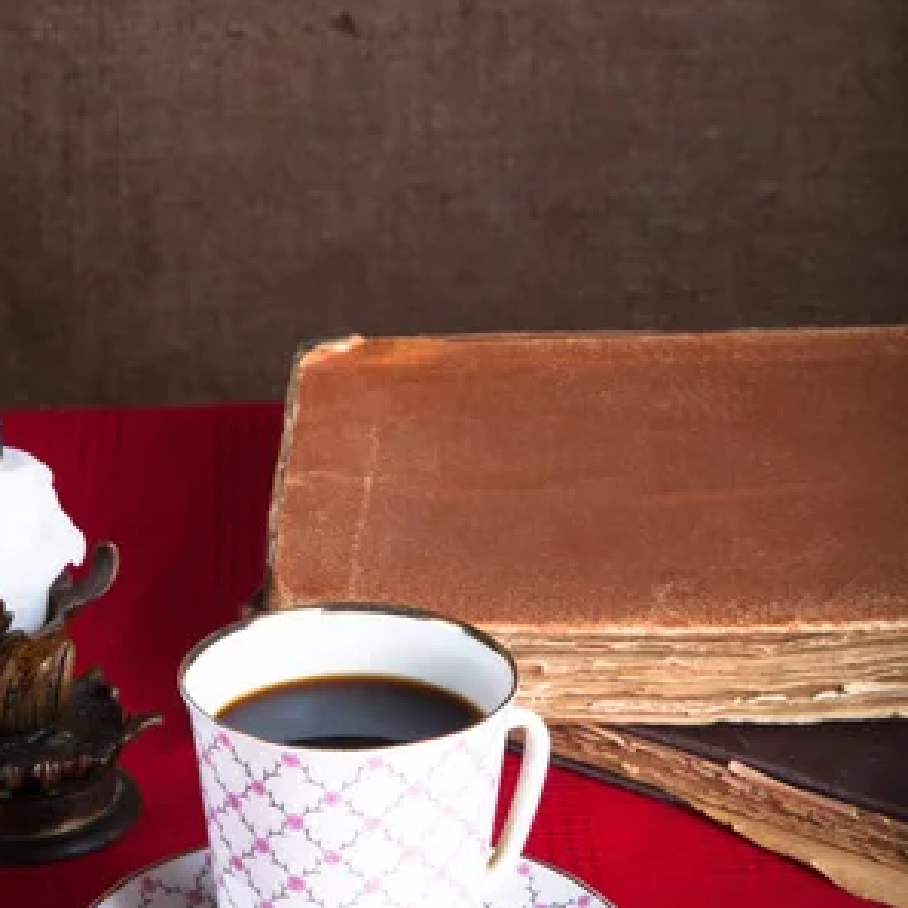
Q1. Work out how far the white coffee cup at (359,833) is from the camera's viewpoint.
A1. The camera is 86.7 cm from the white coffee cup at (359,833).

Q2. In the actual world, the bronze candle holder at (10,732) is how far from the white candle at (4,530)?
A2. Roughly 5.4 cm.

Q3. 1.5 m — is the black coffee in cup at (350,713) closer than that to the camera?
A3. yes

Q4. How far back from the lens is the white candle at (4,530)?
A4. Its depth is about 102.0 cm.

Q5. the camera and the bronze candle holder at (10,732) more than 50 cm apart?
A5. yes

